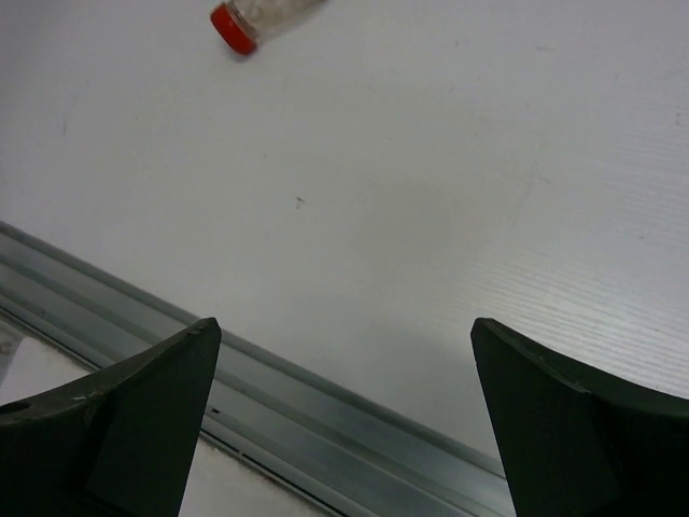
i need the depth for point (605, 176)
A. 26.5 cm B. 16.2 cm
A
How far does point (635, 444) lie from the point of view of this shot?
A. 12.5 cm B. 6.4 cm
B
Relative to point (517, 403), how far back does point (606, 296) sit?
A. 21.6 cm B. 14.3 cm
B
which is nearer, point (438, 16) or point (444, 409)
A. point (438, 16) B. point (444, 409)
B
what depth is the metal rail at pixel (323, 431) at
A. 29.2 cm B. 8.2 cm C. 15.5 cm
A
